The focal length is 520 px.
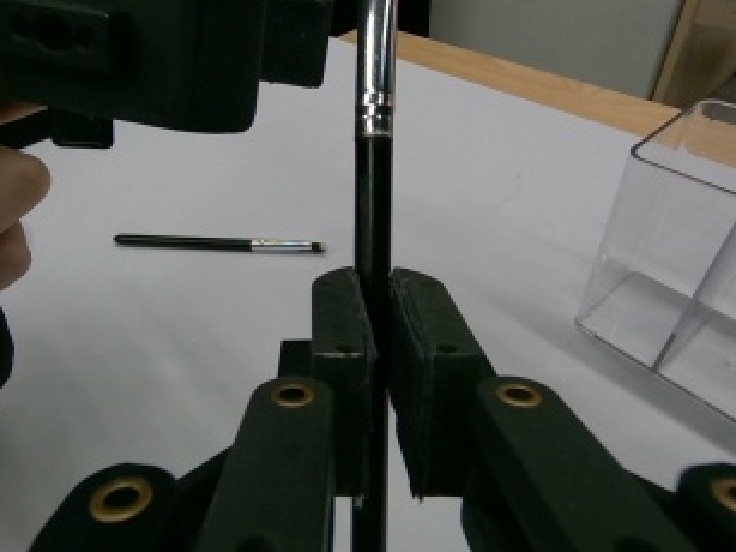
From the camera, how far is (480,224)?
1.107ft

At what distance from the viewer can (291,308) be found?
29.3 cm

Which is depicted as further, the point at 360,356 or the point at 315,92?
the point at 315,92

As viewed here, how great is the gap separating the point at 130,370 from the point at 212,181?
0.581 feet

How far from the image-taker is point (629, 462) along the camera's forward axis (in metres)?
0.222

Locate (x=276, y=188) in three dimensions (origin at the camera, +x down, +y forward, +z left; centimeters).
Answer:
(-6.4, 38.1, 6.8)

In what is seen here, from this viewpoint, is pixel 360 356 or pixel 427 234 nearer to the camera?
pixel 360 356

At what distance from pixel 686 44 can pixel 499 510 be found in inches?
61.32

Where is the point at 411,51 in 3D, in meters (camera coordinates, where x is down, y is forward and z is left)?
(-0.250, 0.587, -0.047)

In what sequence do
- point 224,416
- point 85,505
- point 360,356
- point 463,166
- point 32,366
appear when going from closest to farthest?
point 85,505
point 360,356
point 224,416
point 32,366
point 463,166

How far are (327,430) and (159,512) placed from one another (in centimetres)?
2.0

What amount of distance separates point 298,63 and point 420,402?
0.111 metres

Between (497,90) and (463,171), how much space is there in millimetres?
171

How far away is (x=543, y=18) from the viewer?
57.84 inches

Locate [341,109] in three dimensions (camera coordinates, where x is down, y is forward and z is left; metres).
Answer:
(-0.148, 0.463, 0.024)

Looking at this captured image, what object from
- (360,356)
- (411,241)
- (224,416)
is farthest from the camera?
(411,241)

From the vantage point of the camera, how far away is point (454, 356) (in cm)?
7.4

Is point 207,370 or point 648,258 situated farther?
point 207,370

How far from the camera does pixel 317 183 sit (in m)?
0.381

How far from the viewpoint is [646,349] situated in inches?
9.76

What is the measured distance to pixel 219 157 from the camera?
418 mm

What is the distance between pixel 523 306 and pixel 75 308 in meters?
0.260

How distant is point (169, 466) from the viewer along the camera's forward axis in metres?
0.227
